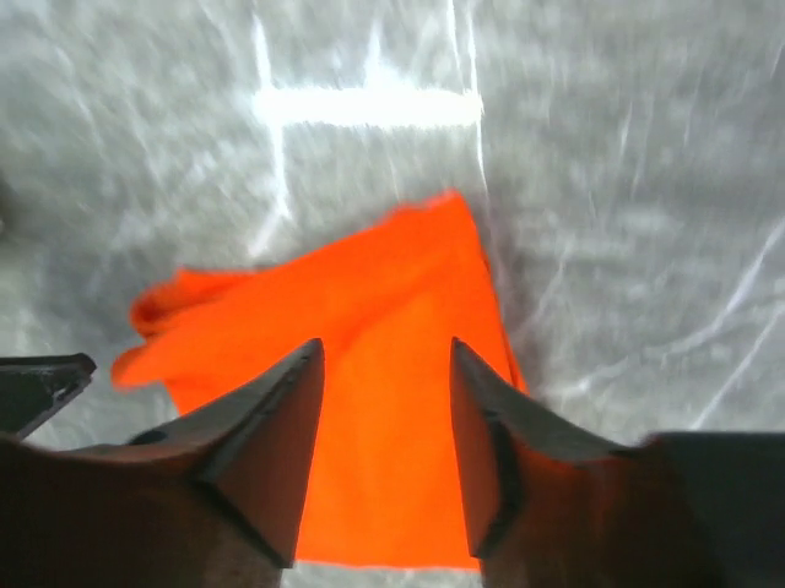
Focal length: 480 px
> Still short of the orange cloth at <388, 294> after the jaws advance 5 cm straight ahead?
Yes.
